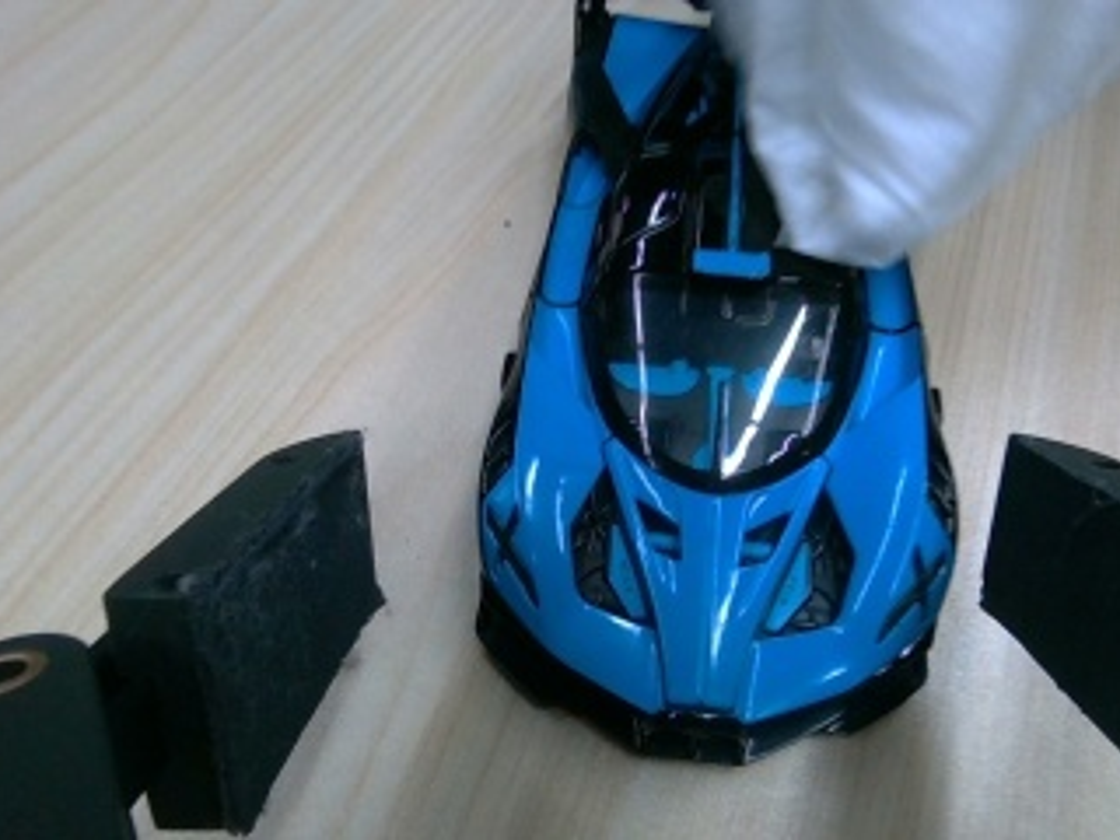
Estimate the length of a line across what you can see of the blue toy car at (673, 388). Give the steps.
Real span ≈ 6.2 cm
Edge pixels: (513, 355), (944, 446)
Span in pixels = √((944 − 513)² + (446 − 355)²) = 441 px
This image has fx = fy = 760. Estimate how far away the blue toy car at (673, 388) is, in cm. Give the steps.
Distance from the camera = focal length × real span / span in pixels = 760 × 6.2 / 441 = 10.7 cm
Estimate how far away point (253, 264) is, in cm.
16.3
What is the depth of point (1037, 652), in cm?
8.7
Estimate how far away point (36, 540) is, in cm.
13.1
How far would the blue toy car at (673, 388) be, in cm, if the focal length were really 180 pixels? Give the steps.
Distance from the camera = focal length × real span / span in pixels = 180 × 6.2 / 441 = 2.5 cm
